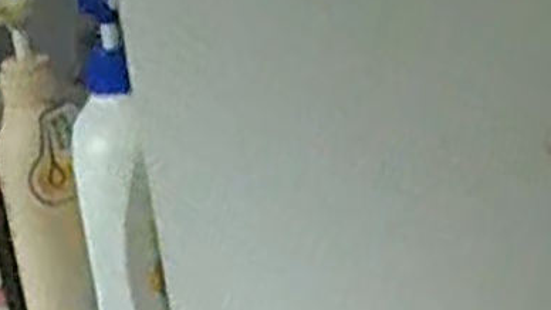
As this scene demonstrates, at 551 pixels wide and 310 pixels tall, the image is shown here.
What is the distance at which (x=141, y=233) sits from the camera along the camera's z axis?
67.5cm

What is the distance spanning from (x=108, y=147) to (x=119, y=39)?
0.071m

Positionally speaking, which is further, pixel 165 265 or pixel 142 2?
pixel 165 265

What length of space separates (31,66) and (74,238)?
4.25 inches

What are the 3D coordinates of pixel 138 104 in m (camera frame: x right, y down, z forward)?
(-0.078, -0.029, 0.639)

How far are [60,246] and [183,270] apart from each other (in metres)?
0.081

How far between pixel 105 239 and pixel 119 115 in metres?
0.077

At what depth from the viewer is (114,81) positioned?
660 mm

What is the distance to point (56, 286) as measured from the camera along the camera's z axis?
2.315ft

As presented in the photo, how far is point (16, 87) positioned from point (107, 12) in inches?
3.20

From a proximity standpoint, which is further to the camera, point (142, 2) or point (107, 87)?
point (107, 87)

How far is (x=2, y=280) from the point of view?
72.8 cm

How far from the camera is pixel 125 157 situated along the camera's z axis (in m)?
0.662

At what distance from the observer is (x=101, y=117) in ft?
2.216

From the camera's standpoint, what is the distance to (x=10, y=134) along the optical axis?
0.694 meters

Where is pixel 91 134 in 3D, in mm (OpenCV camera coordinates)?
(-112, -13, 685)

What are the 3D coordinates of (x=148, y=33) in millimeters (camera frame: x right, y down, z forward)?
(-69, -66, 614)

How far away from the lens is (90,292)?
2.266 ft

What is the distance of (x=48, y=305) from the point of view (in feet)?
2.342

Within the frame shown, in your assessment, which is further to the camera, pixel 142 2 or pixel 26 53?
pixel 26 53

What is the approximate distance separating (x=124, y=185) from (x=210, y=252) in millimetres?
66
